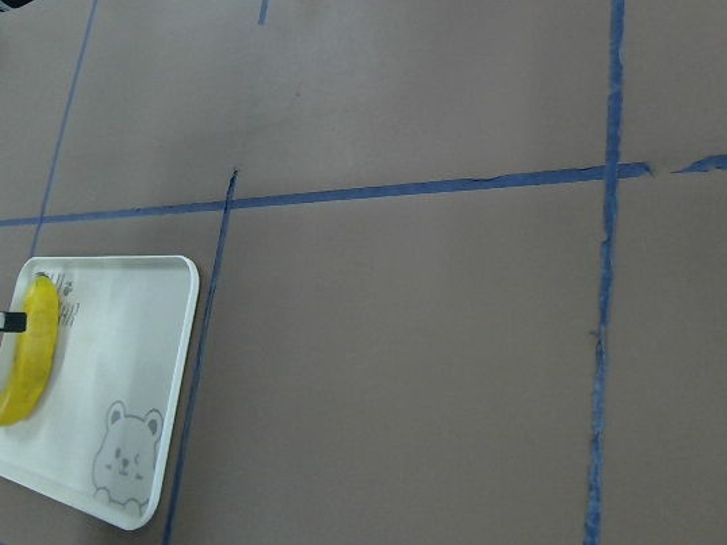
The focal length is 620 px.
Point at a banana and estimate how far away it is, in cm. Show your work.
Position in the image: (34, 346)
Edge pixels: (15, 423), (50, 279)
Size in the image = sqrt((50 - 15)^2 + (423 - 279)^2) = 148 px
Physical size ≈ 17.5 cm
Depth = focal length * physical size / size in the image = 620 * 17.5 / 148 = 73.3 cm
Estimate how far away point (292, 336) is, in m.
0.552
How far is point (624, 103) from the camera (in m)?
0.431
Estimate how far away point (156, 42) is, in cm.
80.7
